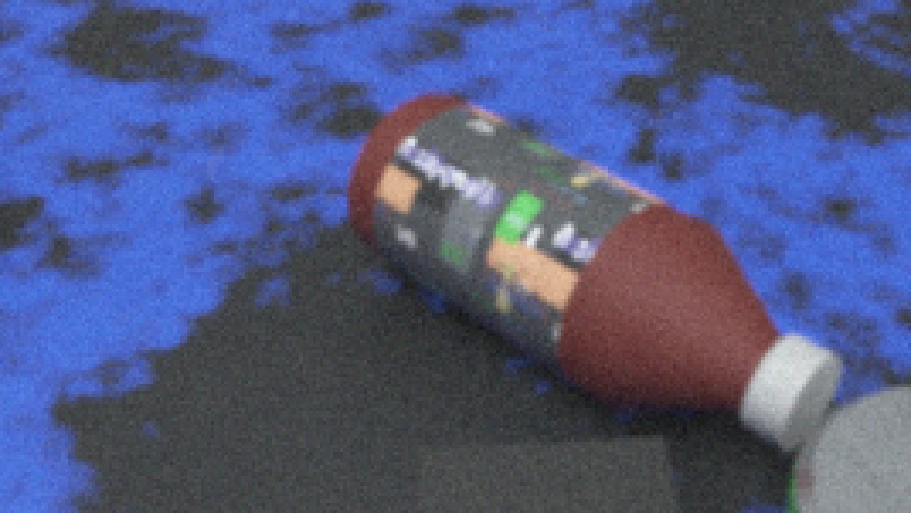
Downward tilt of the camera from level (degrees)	38 deg
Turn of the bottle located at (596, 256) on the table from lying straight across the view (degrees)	47 deg
